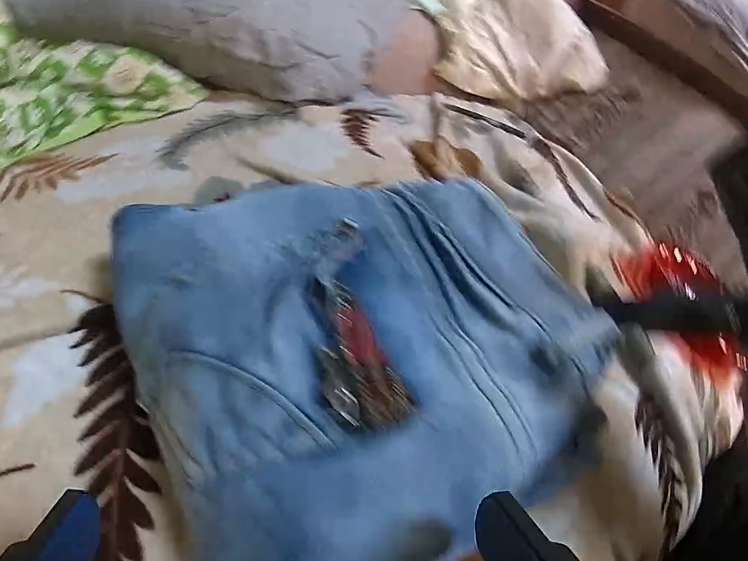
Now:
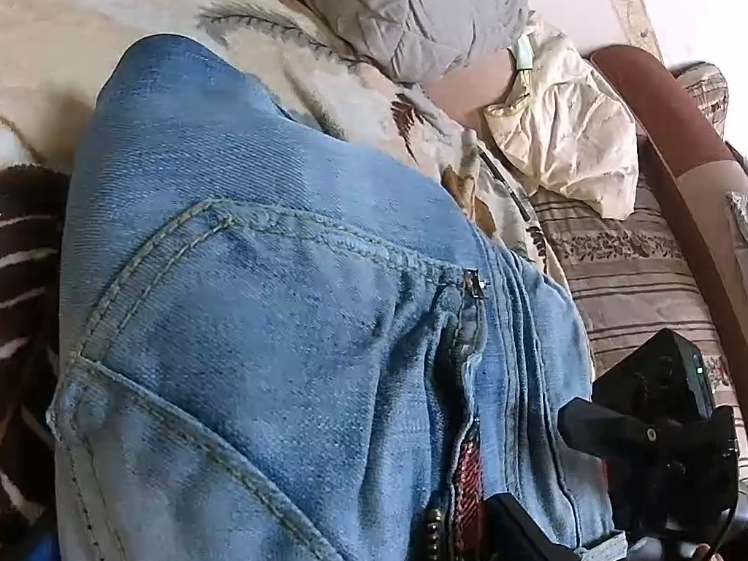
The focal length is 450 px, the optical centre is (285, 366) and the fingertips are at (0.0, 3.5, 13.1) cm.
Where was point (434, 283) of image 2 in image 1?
[305, 241]
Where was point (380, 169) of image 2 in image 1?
[262, 203]
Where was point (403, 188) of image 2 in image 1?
[280, 204]
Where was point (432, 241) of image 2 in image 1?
[306, 221]
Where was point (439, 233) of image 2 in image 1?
[312, 213]
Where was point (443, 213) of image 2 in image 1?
[314, 202]
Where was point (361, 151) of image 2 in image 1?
[247, 200]
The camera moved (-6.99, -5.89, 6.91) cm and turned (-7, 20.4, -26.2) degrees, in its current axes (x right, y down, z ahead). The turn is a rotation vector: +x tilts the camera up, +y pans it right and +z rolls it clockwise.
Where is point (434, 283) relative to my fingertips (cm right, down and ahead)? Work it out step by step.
Match in image 1: (305, 241)
Lens distortion: small
Corrected for the turn = (305, 241) rotated by (7, -20.4, 26.2) degrees = (215, 163)
Disparity in x = 215 − 434 = -219 px
Pixels from centre = 215 − 285 = -70 px
Depth = (focal length × move right − pixels from centre × move ahead) / disparity = (450 × (-6.99) − (-70) × 6.91) / (-219) = (-3145.5 − (-483.7)) / (-219) = -2661.8 / (-219) = 12.2 cm
Right of the camera ≈ 4.3 cm
Down from the camera ≈ -2.4 cm
From the fingertips = (right, down, depth) − fingertips = (4.3, -2.4, 12.2) − (0.0, 3.5, 13.1) = (4.3, -5.9, -0.9) cm
Between the fingers? no
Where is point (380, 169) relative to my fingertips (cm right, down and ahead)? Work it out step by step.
Match in image 1: (262, 203)
Lens distortion: large, but it mostly cancels out here
Corrected for the turn = (262, 203) rotated by (7, -20.4, 26.2) degrees = (191, 97)
Disparity in x = 191 − 380 = -189 px
Pixels from centre = 191 − 285 = -94 px
Depth = (focal length × move right − pixels from centre × move ahead) / disparity = (450 × (-6.99) − (-94) × 6.91) / (-189) = (-3145.5 − (-649.54)) / (-189) = -2495.96 / (-189) = 13.2 cm
Right of the camera ≈ 3.1 cm
Down from the camera ≈ -6.3 cm
From the fingertips = (right, down, depth) − fingertips = (3.1, -6.3, 13.2) − (0.0, 3.5, 13.1) = (3.1, -9.8, 0.1) cm
Between the fingers? no
